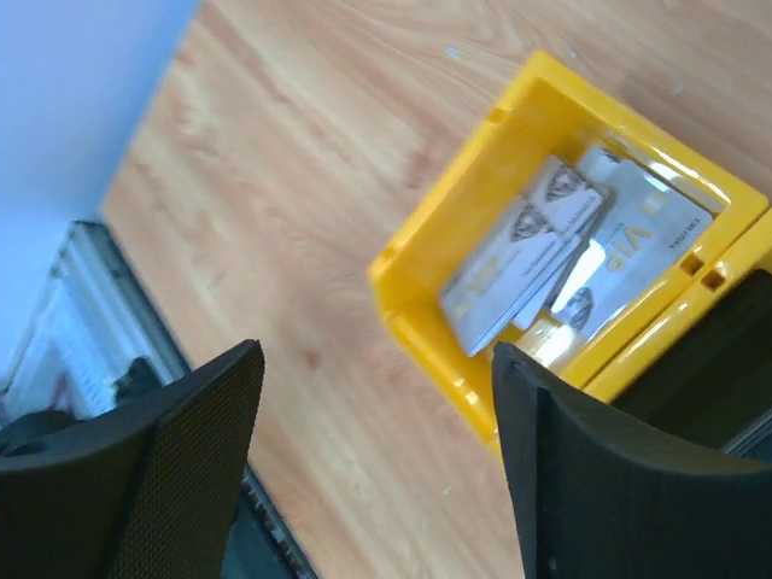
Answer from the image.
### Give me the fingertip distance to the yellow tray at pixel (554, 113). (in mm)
175

